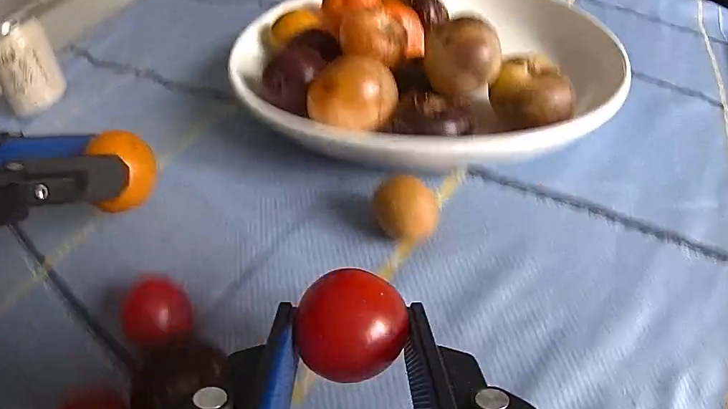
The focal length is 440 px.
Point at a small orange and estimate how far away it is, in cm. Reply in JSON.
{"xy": [120, 145], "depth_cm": 17.0}
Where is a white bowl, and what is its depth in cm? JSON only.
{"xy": [530, 21], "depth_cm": 30.9}
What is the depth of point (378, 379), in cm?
14.8
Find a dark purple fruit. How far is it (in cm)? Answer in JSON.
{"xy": [296, 66], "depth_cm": 22.6}
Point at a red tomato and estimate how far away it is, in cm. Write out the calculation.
Pixel: (351, 322)
Edges: (308, 366), (390, 284)
Span in pixels = √((390 - 308)² + (366 - 284)²) = 116 px
Physical span ≈ 3.0 cm
Distance = focal length × physical span / span in pixels = 440 × 3.0 / 116 = 11.4 cm
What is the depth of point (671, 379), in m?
0.125
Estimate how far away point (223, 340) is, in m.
0.164
